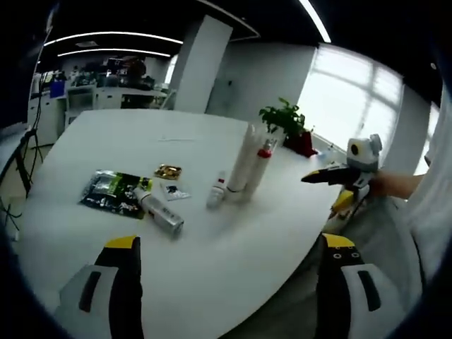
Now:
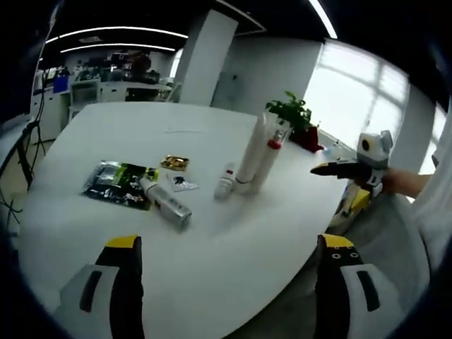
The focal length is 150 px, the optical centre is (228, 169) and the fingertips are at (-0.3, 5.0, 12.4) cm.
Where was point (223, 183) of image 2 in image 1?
[214, 192]
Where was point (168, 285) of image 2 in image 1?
[163, 290]
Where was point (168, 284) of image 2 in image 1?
[163, 289]
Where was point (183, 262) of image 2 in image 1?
[177, 268]
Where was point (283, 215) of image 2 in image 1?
[275, 221]
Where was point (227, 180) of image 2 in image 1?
[218, 189]
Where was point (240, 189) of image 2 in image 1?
[232, 198]
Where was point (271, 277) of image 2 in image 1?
[263, 282]
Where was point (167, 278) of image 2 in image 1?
[162, 283]
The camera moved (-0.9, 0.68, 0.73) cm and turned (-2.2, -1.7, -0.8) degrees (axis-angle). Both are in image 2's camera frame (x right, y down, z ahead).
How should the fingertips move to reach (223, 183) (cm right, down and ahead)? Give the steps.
Same point in image 1: (214, 192)
Lens distortion: small
With the camera's turn undone = (214, 192) rotated by (2.2, 1.7, 0.8) degrees = (218, 186)
Disparity in x = 218 - 223 = -5 px, too small to triangulate
Depth: about 31.2 cm
Right of the camera: about -1.2 cm
Down from the camera: about 3.0 cm
From the fingertips = (right, down, depth) - fingertips = (-1.2, 3.0, 31.2) - (-0.3, 5.0, 12.4) = (-0.9, -2.0, 18.8) cm
Is that point where the fingertips would close? no
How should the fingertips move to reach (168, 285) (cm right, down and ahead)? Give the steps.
Same point in image 1: (163, 290)
Lens distortion: too large to triangulate
Depth: about 13.3 cm
Right of the camera: about -7.6 cm
Down from the camera: about 14.5 cm
From the fingertips = (right, down, depth) - fingertips = (-7.6, 14.5, 13.3) - (-0.3, 5.0, 12.4) = (-7.3, 9.5, 0.9) cm
Is that point where the fingertips would close? no
